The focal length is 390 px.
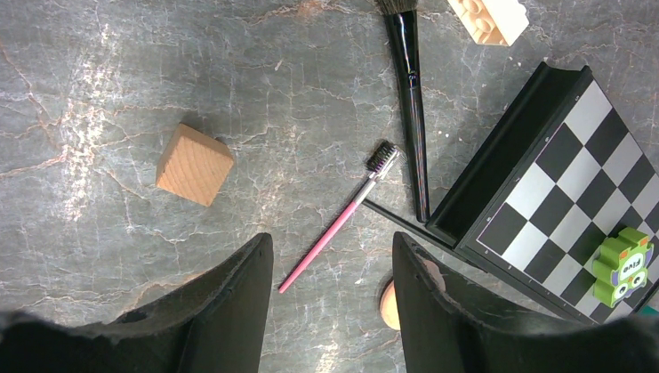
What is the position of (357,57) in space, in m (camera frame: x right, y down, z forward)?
(0.018, -0.080, 0.240)

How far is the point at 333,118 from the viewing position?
248mm

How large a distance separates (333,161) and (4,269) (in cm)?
19.6

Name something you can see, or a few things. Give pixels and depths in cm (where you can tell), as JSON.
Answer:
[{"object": "thin dark pencil", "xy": [398, 221], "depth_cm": 29.7}, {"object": "black long-handled brush", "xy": [408, 101], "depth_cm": 25.1}, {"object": "green toy block", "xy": [620, 264], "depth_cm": 33.9}, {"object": "wooden cube", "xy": [193, 163], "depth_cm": 19.7}, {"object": "round peach puff", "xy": [389, 306]}, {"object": "cream brick", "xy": [481, 6], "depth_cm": 23.2}]

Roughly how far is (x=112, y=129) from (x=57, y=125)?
0.024m

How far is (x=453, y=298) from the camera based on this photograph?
0.266ft

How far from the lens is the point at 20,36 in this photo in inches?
7.01

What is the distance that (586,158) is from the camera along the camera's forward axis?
0.297m

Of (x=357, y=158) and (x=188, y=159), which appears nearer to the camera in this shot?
(x=188, y=159)

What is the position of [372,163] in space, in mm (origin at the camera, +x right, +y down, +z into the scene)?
(30, -16, 268)

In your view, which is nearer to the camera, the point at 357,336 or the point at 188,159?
the point at 188,159

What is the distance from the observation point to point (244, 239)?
0.256 meters

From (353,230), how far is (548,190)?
0.155m

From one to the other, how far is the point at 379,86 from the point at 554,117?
0.129 meters

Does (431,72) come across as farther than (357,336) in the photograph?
No

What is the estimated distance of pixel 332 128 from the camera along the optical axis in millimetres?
250

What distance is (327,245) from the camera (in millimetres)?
283

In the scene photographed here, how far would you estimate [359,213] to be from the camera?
0.283 m
